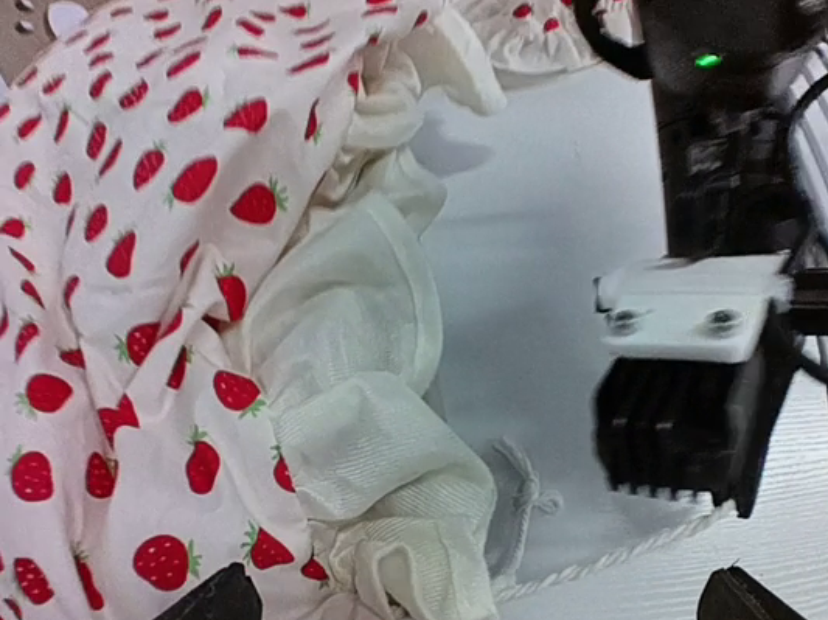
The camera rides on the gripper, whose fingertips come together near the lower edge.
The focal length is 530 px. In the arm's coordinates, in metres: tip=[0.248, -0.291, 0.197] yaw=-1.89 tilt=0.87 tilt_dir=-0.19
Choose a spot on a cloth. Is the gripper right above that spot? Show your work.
Cloth: pixel (174, 134)
Spot straight below the gripper: (535, 578)
Gap right in the image ≈ -0.111 m
Gap up in the image ≈ 0.142 m
Image right, in the arm's axes = (cos(yaw), sin(yaw)) = (cos(-1.89), sin(-1.89)) = (-0.314, -0.949)
Image up, in the arm's axes = (-sin(yaw), cos(yaw)) = (0.949, -0.314)
Move = gap right × image right + gap up × image up = -0.111 × (-0.314, -0.949) + 0.142 × (0.949, -0.314) = (0.170, 0.061) m
Target = tip + move = (0.248, -0.291) + (0.170, 0.061) = (0.418, -0.230) m
Distance to move = √(0.170² + 0.061²) = 0.181 m
Lined up (within 0.02 m)? 0.181 ≥ 0.02, so no
